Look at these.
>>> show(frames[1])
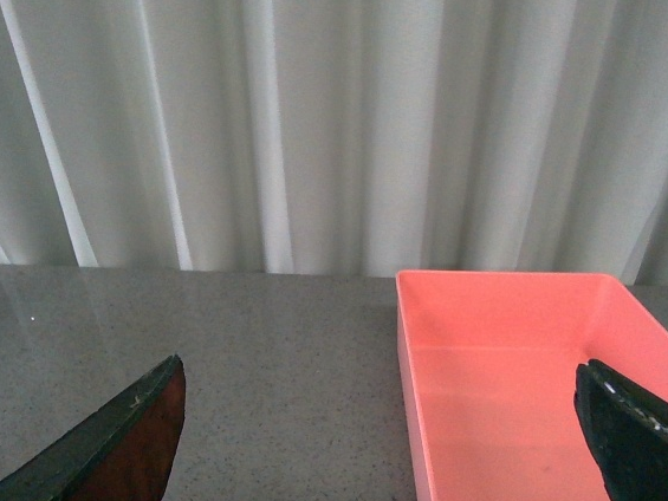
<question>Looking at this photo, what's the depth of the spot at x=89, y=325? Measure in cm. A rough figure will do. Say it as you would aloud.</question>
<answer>Sixty-two centimetres.</answer>
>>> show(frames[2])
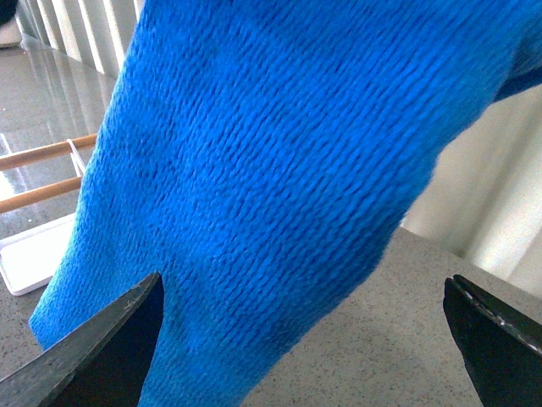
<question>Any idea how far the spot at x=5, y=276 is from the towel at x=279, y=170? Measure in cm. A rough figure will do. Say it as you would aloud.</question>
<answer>Forty-eight centimetres.</answer>
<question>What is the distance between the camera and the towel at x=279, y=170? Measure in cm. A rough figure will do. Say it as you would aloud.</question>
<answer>Eight centimetres.</answer>
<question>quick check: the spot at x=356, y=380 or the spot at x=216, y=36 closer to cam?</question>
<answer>The spot at x=216, y=36.</answer>
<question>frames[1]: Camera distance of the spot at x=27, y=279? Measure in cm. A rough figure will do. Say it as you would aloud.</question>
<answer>Seventy-two centimetres.</answer>
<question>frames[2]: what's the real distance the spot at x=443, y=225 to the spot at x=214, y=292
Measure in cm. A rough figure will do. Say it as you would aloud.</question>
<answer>Fifty-two centimetres.</answer>
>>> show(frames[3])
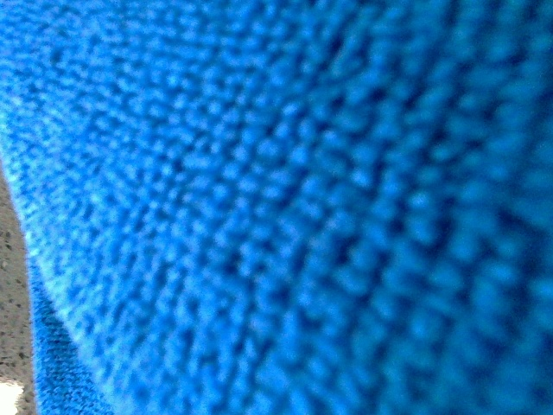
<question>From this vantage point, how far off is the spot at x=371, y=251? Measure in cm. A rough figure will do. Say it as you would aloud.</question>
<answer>Three centimetres.</answer>
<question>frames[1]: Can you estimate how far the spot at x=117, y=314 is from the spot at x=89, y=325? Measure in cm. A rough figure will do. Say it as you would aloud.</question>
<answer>Four centimetres.</answer>
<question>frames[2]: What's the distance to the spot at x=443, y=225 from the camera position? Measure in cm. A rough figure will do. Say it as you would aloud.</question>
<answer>Fifty-four centimetres.</answer>
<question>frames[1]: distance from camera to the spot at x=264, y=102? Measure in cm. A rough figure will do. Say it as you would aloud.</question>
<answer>Sixty-one centimetres.</answer>
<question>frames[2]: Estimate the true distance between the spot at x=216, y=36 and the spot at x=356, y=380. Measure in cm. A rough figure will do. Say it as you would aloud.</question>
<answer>Thirty-five centimetres.</answer>
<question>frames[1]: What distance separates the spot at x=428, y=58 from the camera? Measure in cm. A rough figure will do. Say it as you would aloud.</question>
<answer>Fifty-seven centimetres.</answer>
